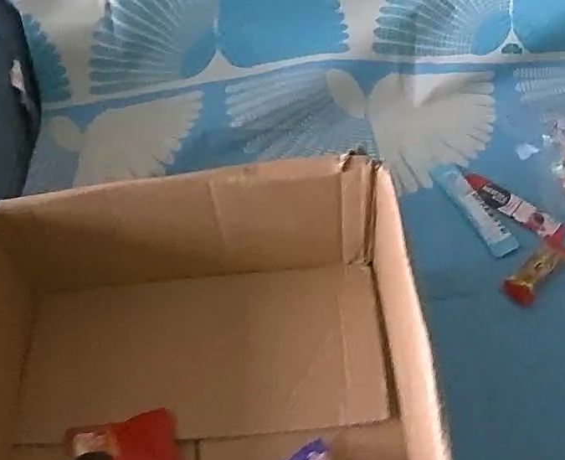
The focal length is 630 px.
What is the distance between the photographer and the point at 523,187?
529mm

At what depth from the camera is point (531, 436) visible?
0.386m

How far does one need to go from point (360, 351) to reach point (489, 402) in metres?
0.099

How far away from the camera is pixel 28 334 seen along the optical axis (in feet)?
1.470

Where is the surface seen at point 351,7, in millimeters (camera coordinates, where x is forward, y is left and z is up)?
(607, -68, 228)

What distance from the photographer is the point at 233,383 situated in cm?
41.4

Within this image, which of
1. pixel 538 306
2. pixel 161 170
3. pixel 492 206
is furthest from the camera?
pixel 161 170

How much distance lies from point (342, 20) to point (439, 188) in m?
0.205

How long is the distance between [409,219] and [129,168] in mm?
269

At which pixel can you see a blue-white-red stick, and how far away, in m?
[494, 203], 0.520 m

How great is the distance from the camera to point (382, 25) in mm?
602

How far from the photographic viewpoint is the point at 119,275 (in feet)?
1.537

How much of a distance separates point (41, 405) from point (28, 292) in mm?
93

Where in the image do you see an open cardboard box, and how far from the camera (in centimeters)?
[423, 345], 30.6 centimeters

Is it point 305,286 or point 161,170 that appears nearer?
point 305,286

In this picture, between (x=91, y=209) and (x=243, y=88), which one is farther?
(x=243, y=88)

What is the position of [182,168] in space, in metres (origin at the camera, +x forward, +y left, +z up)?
(0.582, 0.093, 0.058)

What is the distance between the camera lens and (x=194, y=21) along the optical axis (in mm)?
617

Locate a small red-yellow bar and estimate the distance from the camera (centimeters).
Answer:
[536,272], 46.3 centimeters

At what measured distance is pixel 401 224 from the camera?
1.169 feet
